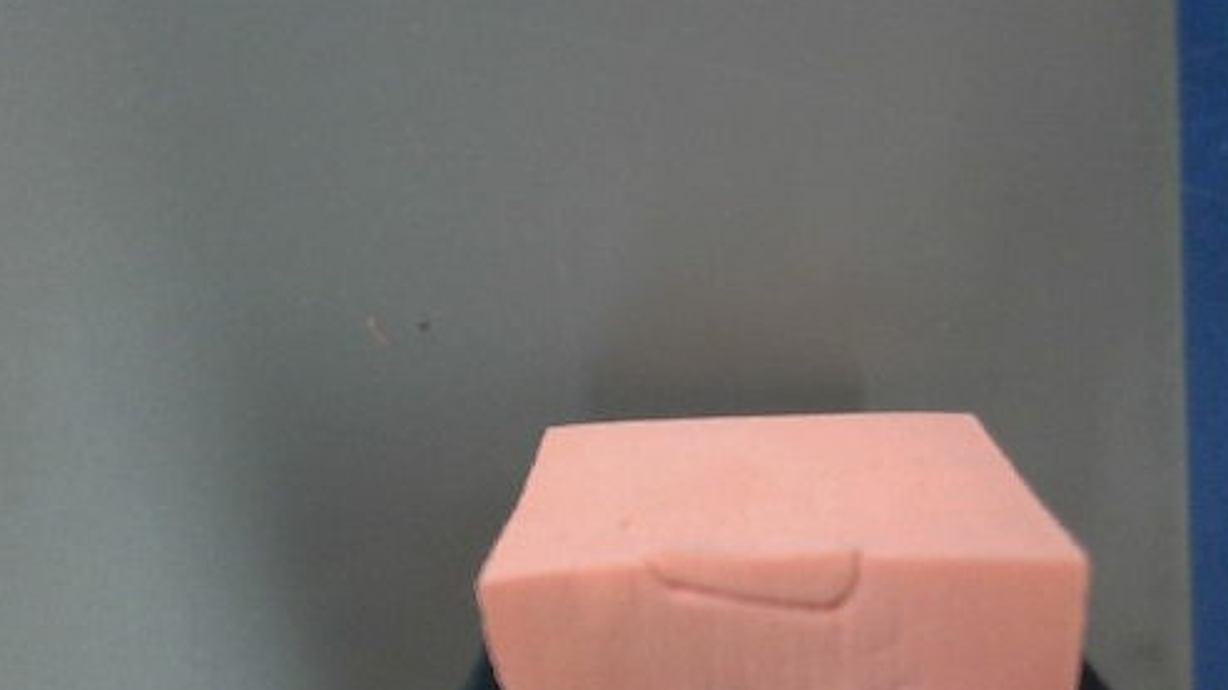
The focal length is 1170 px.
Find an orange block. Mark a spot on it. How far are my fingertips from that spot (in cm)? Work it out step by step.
Where the fingertips would meet: at (770, 645), depth ≈ 15.9 cm
Orange block: at (783, 638), depth ≈ 10.9 cm
Ahead = object depth - fingertip depth = 10.9 - 15.9 = -5.0 cm
Right of the fingertips ≈ -0.2 cm
Down from the fingertips ≈ -1.3 cm
Distance = sqrt(ahead^2 + right^2 + down^2) = sqrt((-5.0)^2 + (-0.2)^2 + (-1.3)^2) = 5.2 cm
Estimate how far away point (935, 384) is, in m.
0.179
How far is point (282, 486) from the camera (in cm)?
18.9
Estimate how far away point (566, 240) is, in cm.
17.8
